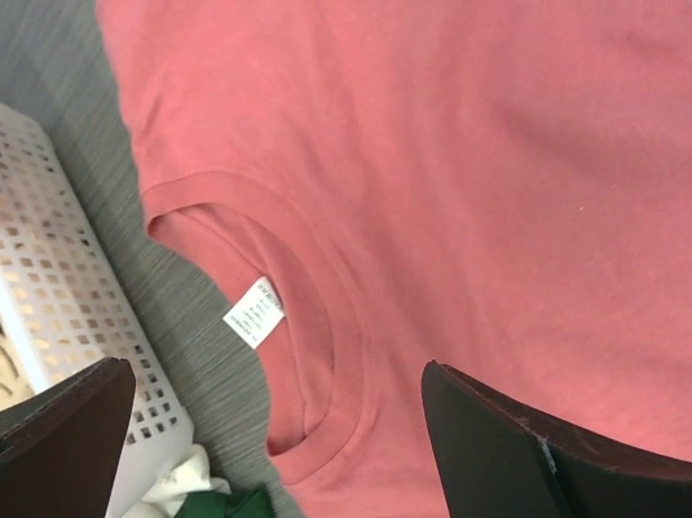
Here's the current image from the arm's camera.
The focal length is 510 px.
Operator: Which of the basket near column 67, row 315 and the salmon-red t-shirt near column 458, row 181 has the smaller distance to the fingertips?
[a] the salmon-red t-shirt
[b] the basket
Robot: a
